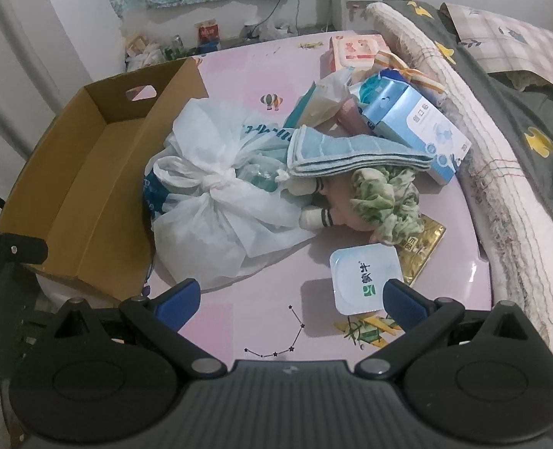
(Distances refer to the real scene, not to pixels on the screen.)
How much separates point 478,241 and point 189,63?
18.61 inches

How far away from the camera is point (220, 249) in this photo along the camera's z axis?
0.889 ft

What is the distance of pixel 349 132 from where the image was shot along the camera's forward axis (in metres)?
0.392

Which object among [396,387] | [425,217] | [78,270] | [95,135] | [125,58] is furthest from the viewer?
[125,58]

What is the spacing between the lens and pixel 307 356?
0.261 metres

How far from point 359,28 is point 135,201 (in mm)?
1731

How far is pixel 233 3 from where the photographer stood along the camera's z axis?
4.719ft

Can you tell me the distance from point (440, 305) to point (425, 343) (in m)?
0.025

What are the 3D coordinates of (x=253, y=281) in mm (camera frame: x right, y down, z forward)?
(-26, 62, 308)

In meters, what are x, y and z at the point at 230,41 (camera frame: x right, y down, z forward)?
(-0.329, -1.228, 1.636)

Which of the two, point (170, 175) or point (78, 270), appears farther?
point (170, 175)

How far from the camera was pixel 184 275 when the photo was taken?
0.947ft

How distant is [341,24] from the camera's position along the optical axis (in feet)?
4.567

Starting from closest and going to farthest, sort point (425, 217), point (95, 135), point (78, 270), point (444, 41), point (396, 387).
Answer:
point (396, 387)
point (78, 270)
point (425, 217)
point (444, 41)
point (95, 135)

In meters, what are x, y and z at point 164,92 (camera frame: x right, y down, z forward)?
(-0.156, -0.180, 0.342)

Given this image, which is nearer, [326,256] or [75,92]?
[326,256]

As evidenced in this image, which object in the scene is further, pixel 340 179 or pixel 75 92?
pixel 75 92

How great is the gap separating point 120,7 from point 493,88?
2.197 meters

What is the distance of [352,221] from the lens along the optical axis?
0.279 meters

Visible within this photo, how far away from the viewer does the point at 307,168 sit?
254 millimetres

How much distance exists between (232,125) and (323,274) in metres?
0.190

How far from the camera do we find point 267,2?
4.740 ft

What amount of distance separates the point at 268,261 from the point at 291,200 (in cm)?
7.2
